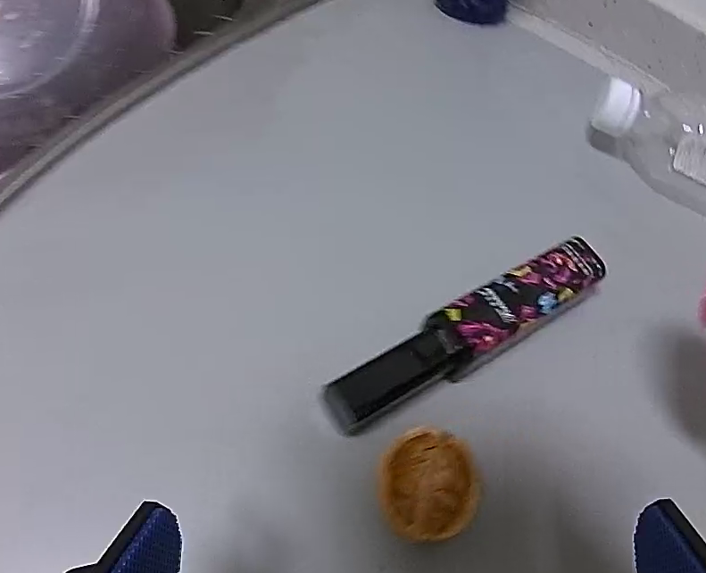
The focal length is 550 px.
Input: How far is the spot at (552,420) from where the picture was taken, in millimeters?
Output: 191 mm
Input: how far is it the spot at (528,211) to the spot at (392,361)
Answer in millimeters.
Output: 118 mm
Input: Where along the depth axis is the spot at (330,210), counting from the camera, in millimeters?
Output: 238 mm
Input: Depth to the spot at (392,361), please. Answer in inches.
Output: 7.1 in
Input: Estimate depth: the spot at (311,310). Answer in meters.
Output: 0.207 m
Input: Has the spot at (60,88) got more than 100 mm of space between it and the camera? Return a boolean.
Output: true
